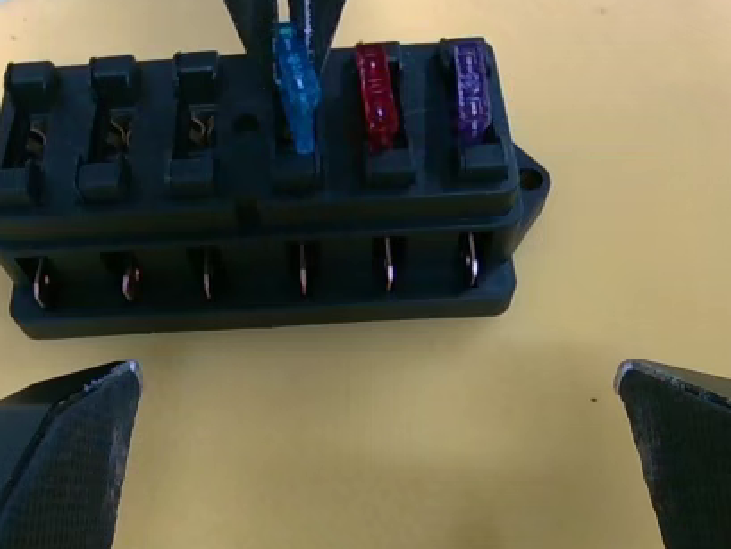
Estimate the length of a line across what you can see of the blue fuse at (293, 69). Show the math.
Physical span ≈ 1.8 cm
Endpoints: (281, 24), (314, 143)
Apparent span = sqrt((314 - 281)^2 + (143 - 24)^2) = 123 px
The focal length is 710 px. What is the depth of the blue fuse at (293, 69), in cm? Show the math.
Distance = focal length * physical span / apparent span = 710 * 1.8 / 123 = 10.4 cm
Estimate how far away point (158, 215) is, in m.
0.110
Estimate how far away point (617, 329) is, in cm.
12.3
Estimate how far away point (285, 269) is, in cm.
12.1
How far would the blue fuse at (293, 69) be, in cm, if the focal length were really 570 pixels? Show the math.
Distance = focal length * physical span / apparent span = 570 * 1.8 / 123 = 8.3 cm
